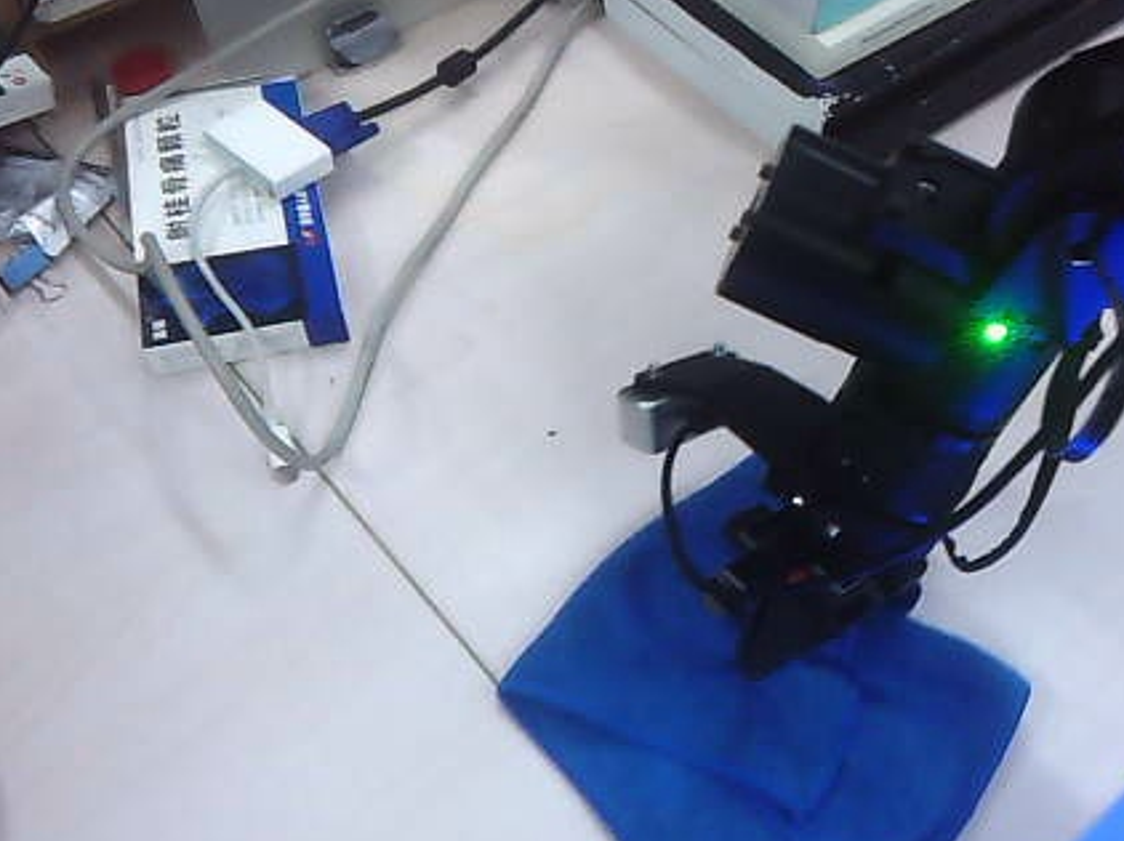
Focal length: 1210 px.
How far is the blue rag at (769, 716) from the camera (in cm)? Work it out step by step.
Physical span: about 15.2 cm
Edge pixels: (617, 835), (896, 617)
Span in the image = sqrt((896 - 617)^2 + (835 - 617)^2) = 354 px
Distance = focal length * physical span / span in the image = 1210 * 15.2 / 354 = 52.0 cm
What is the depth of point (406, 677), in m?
0.520
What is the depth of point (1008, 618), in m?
0.540
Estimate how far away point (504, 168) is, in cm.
70.4
